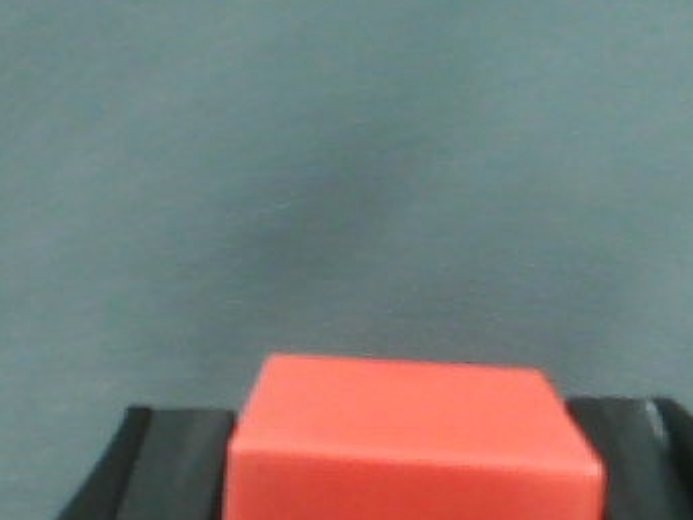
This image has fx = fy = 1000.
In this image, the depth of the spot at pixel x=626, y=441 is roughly 104 millimeters.
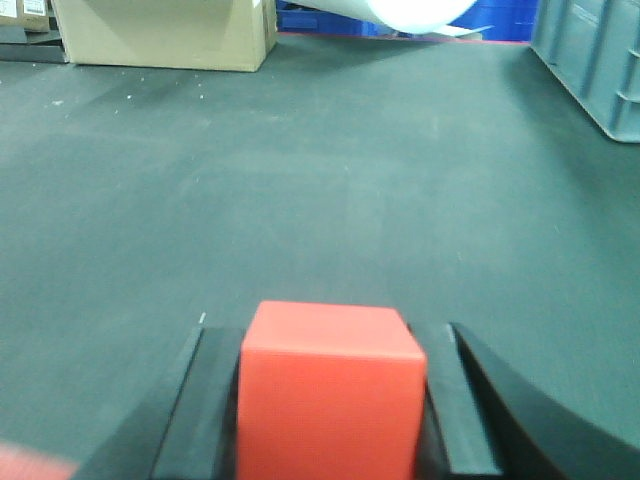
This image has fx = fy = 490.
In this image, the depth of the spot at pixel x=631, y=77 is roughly 738 millimeters.
